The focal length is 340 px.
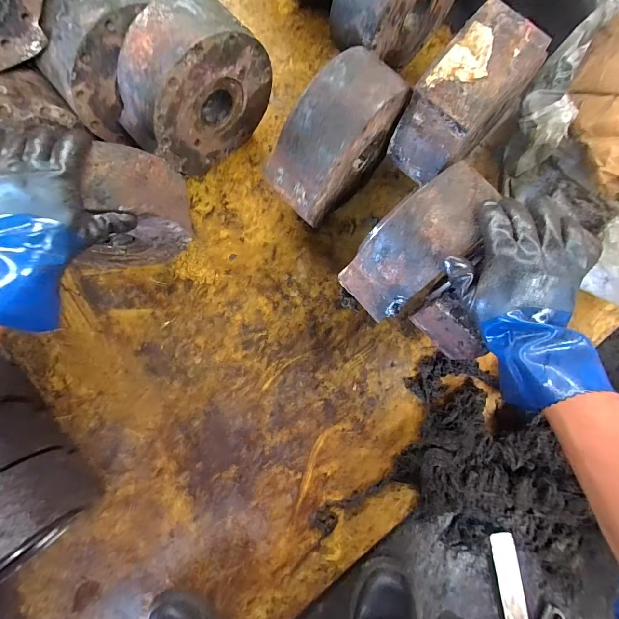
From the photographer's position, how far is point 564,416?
293mm

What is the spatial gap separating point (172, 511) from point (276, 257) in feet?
1.55

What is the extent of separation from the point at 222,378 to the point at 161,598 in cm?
34.3

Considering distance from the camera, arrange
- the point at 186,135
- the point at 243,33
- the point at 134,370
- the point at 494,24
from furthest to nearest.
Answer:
1. the point at 134,370
2. the point at 186,135
3. the point at 243,33
4. the point at 494,24

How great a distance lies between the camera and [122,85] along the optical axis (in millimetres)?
484

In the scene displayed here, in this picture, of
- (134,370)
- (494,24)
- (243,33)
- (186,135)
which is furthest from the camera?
(134,370)

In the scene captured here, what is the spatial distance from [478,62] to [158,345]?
627 mm

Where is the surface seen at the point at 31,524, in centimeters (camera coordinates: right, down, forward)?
(-33.5, 25.9, 41.0)

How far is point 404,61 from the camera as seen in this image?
2.019 feet

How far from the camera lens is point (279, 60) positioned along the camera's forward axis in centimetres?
65.6

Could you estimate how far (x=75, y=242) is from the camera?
0.38 metres

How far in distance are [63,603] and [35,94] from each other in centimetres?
78.7

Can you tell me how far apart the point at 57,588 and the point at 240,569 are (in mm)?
304

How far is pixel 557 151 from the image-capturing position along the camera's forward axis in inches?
20.38

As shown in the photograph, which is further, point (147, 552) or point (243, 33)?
point (147, 552)

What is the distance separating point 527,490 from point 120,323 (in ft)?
2.42

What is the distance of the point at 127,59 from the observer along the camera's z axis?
1.501 feet

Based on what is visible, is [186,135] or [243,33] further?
[186,135]

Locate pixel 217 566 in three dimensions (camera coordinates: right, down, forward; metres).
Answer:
(-0.152, 0.421, 0.559)

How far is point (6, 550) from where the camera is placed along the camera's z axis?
1.294ft

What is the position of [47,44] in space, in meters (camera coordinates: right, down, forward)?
(-0.342, -0.347, 0.446)

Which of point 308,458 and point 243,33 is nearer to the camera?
point 243,33

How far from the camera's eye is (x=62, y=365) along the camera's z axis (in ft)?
2.04
